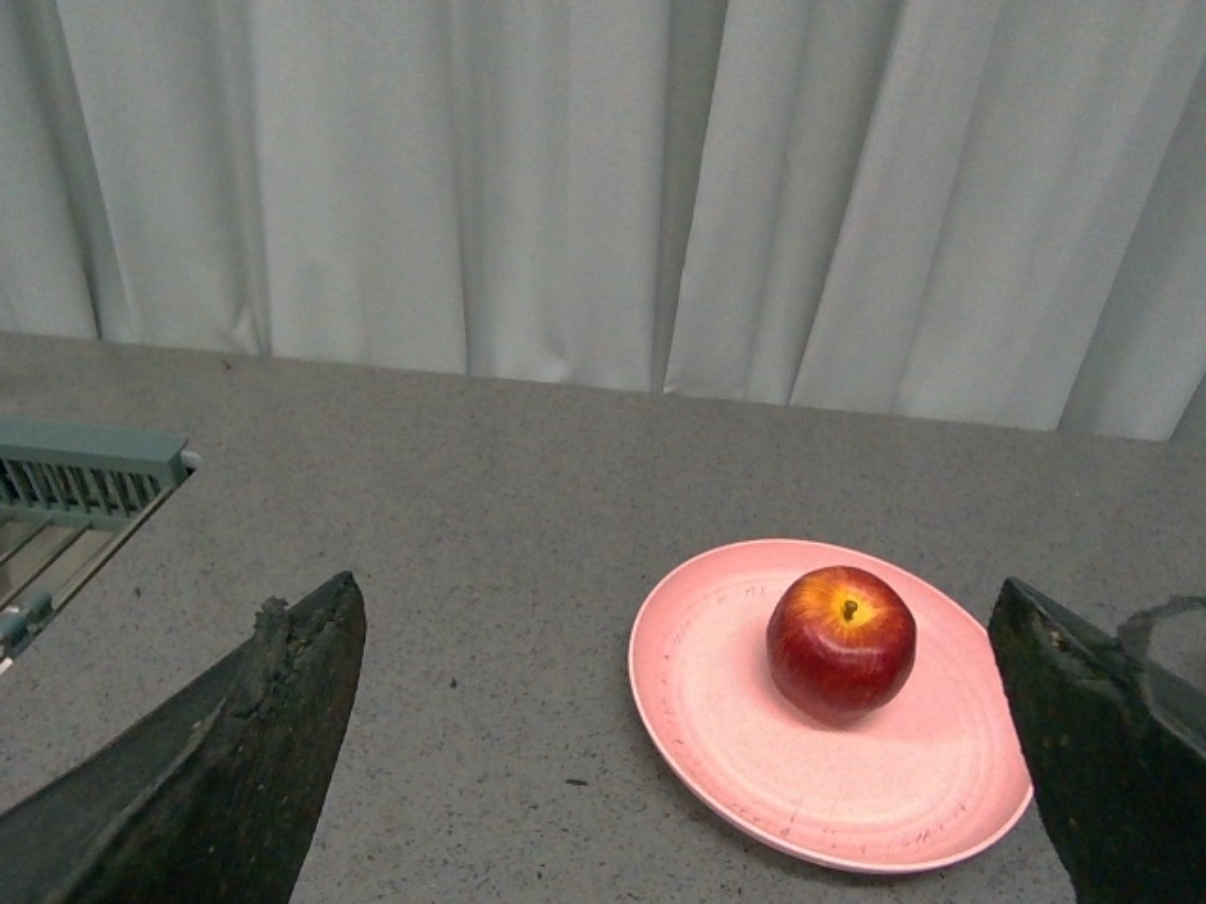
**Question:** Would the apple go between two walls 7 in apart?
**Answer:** yes

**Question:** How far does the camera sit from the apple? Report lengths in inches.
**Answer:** 15.3

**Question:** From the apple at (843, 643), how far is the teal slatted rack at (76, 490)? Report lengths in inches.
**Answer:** 25.3

